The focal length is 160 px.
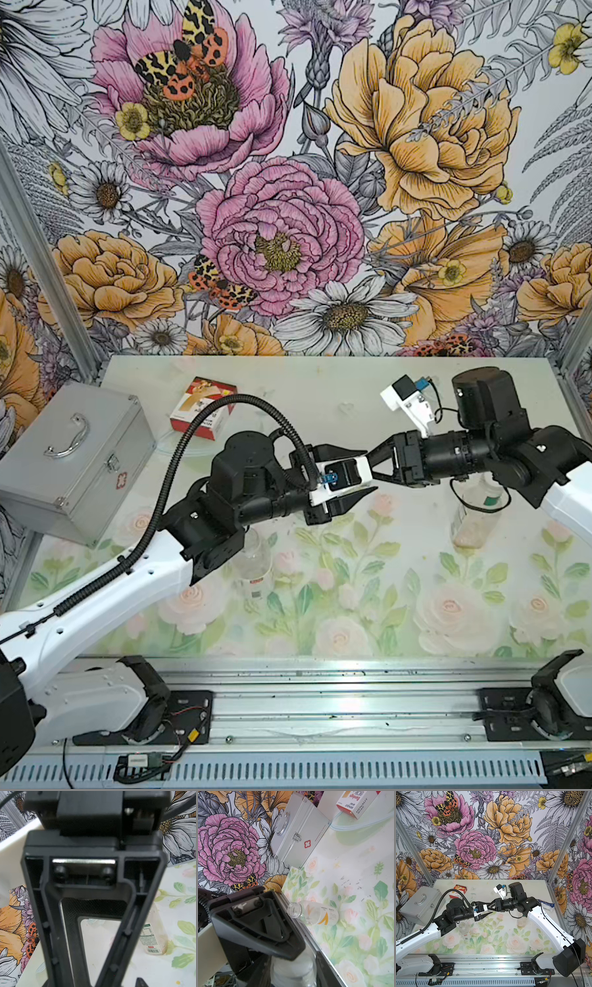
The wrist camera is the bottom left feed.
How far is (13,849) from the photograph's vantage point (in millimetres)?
101

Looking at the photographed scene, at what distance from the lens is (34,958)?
61.7cm

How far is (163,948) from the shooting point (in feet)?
1.22

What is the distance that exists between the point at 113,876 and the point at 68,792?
0.04 m

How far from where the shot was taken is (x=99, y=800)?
0.07 metres

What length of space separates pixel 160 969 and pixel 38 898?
1.239 ft

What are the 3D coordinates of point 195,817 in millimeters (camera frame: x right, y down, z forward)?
(324, -223, 552)

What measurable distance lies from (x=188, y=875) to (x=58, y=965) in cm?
55.8

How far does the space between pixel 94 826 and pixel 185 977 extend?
0.37m

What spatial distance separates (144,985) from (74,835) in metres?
0.08

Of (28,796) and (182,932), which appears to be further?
(182,932)

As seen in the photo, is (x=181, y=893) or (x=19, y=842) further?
(x=181, y=893)

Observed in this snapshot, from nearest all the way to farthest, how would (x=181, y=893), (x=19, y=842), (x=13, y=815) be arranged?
(x=19, y=842) < (x=181, y=893) < (x=13, y=815)

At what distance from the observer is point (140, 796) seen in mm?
63

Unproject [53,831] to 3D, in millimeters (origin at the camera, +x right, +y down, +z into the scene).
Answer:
(-21, -25, 76)

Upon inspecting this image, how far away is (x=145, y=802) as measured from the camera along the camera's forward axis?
64 millimetres

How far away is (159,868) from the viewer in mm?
63

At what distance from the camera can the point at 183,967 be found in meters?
0.34

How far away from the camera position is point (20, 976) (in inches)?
22.95

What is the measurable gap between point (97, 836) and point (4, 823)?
29.80 inches

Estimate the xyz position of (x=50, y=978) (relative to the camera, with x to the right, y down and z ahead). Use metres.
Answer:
(-0.020, 0.036, 0.067)

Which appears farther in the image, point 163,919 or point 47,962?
point 163,919

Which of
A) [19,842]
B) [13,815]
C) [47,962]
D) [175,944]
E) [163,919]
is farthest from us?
[13,815]
